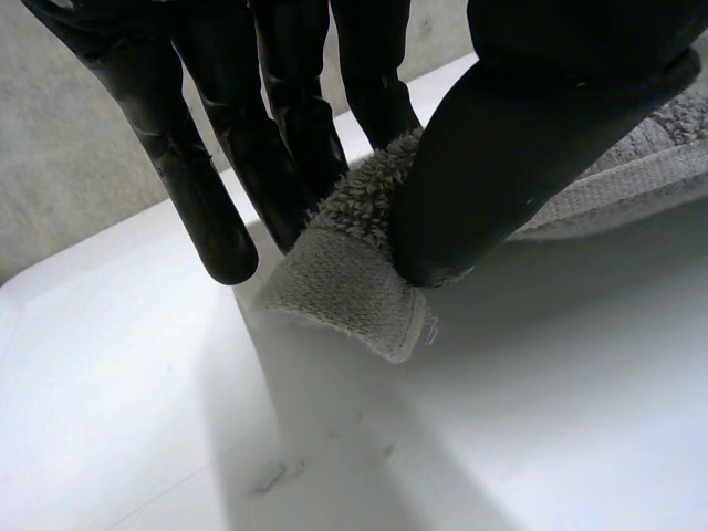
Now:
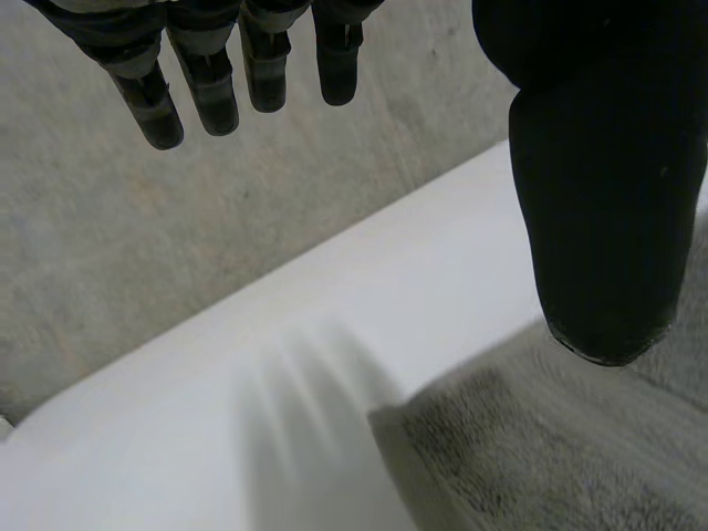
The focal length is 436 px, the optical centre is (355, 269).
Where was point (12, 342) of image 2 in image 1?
out of view
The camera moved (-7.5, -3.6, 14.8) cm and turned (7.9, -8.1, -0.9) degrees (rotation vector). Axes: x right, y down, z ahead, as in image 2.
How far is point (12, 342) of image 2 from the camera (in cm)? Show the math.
In image 1: out of view, so can't triangulate
Estimated depth ~ 48.2 cm
